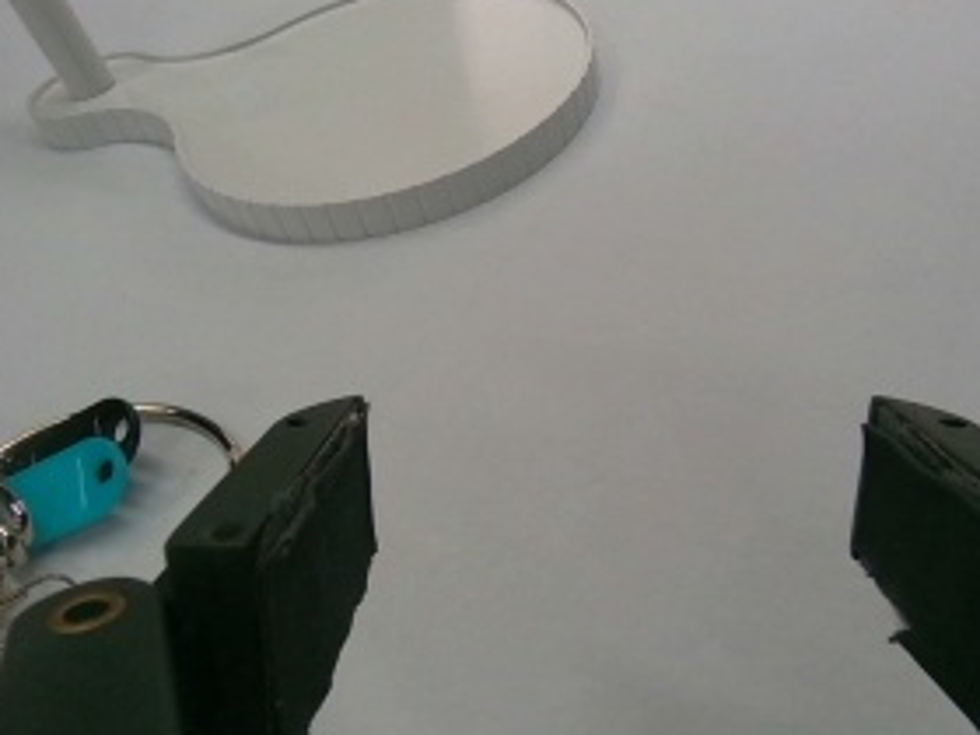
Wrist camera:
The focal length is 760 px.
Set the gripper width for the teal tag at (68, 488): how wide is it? I'd say 29 mm.
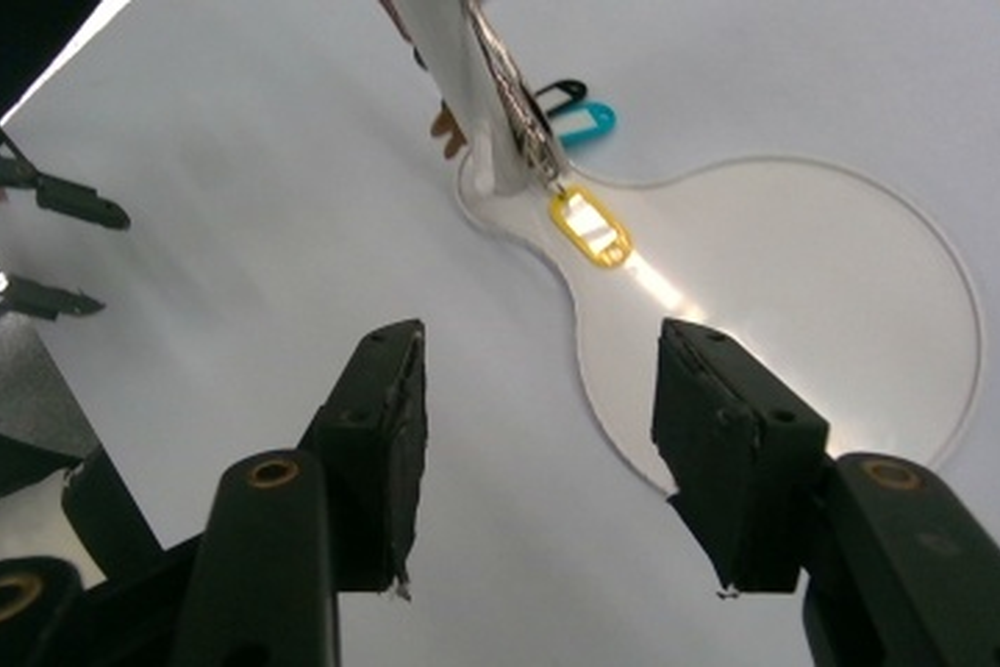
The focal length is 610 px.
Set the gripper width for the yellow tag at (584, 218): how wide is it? I'd say 22 mm.
